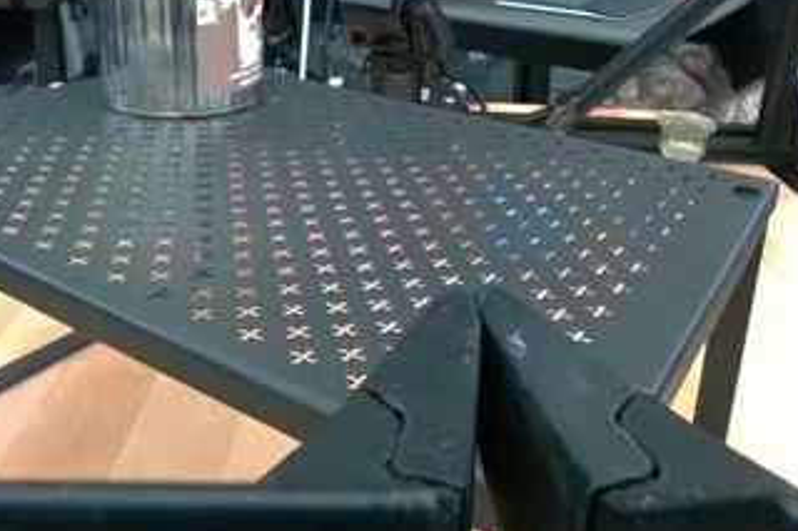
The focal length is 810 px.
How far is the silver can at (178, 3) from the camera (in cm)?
34.4
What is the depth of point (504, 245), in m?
0.232
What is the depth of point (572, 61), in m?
1.188
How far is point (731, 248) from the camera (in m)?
0.237
